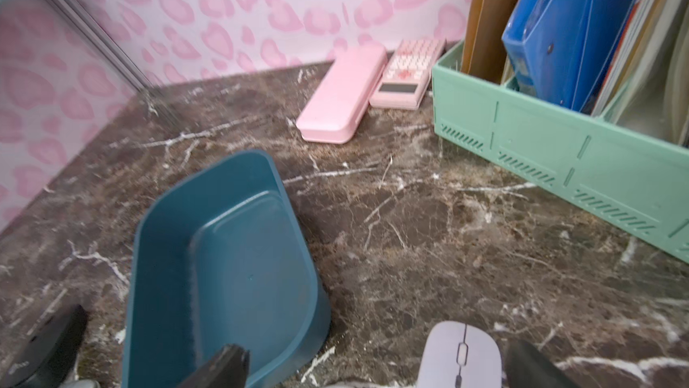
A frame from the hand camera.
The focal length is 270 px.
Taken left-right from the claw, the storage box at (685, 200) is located 9in to the right.
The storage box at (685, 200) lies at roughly 8in from the camera.
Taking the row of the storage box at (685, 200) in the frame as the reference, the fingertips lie below it.
